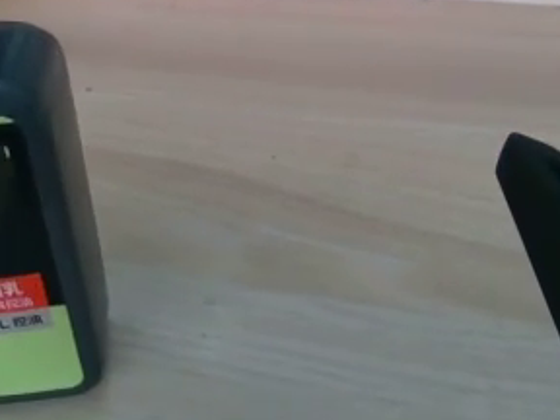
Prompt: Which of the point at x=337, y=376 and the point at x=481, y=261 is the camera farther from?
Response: The point at x=481, y=261.

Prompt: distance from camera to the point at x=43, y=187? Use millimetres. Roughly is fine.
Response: About 146 millimetres.

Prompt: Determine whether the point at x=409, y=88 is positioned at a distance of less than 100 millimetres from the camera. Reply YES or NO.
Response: NO.

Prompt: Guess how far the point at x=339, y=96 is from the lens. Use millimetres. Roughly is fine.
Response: About 332 millimetres.

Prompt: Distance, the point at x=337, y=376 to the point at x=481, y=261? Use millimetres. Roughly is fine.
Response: About 75 millimetres.

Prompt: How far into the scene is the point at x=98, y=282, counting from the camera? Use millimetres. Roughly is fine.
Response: About 187 millimetres.

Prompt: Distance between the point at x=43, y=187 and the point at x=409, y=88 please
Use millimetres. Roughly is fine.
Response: About 236 millimetres.

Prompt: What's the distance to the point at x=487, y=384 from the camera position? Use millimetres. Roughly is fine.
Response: About 199 millimetres.

